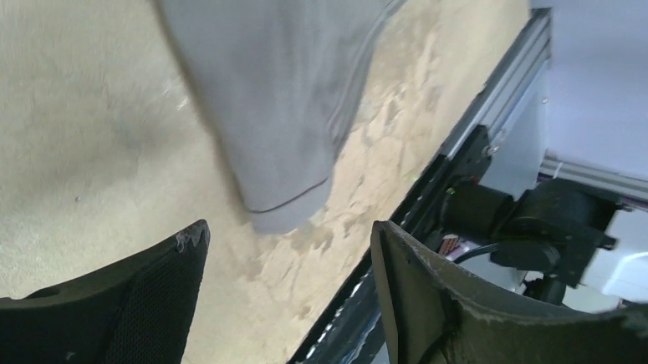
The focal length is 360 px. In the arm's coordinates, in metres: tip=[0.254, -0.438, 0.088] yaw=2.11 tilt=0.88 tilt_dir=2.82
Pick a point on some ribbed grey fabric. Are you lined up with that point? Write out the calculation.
Ribbed grey fabric: at (275, 24)
Spot straight below the gripper: (208, 180)
Offset right in the image ≈ 0.046 m
Offset up in the image ≈ 0.085 m
Image right, in the arm's axes = (cos(yaw), sin(yaw)) = (cos(2.11), sin(2.11)) = (-0.513, 0.858)
Image up, in the arm's axes = (-sin(yaw), cos(yaw)) = (-0.858, -0.513)
Move = offset right * image right + offset up * image up = 0.046 * (-0.513, 0.858) + 0.085 * (-0.858, -0.513) = (-0.097, -0.004) m
Target = tip + move = (0.254, -0.438) + (-0.097, -0.004) = (0.157, -0.442) m
Length of the move = sqrt((-0.097)^2 + (-0.004)^2) = 0.097 m
Lined up (within 0.02 m)? 0.097 >= 0.02, so no
